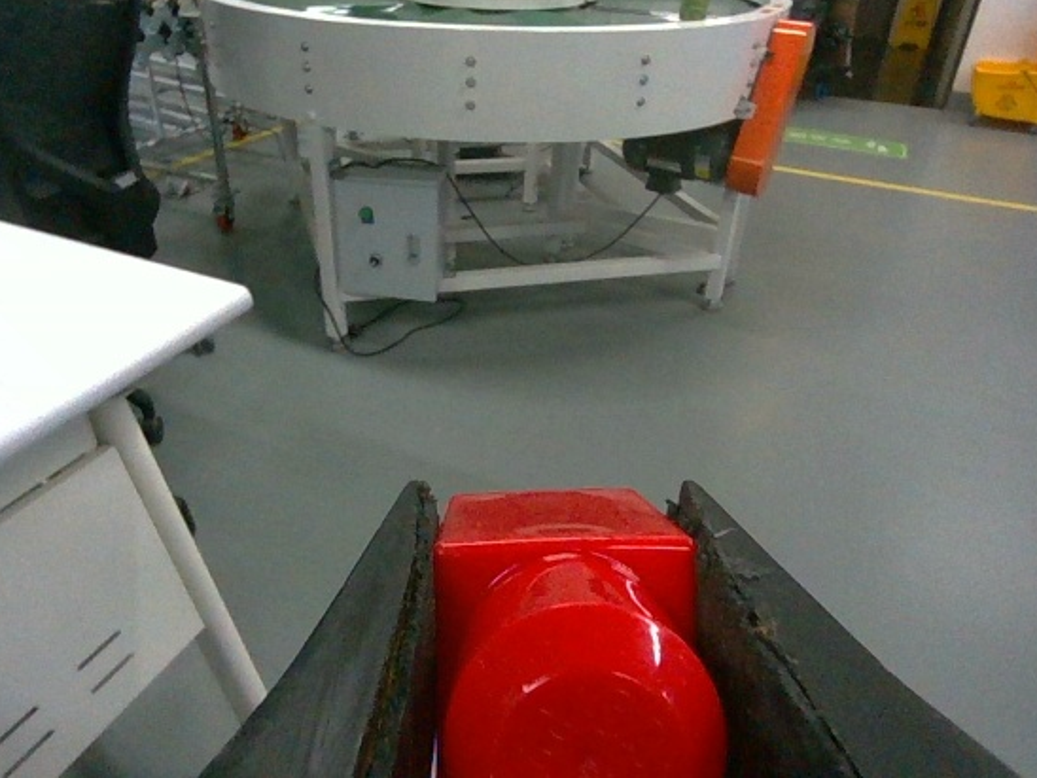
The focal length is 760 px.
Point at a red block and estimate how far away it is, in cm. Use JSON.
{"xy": [570, 669], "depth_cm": 6.9}
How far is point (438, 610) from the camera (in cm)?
8.4
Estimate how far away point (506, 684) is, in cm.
6.7
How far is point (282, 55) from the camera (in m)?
1.690
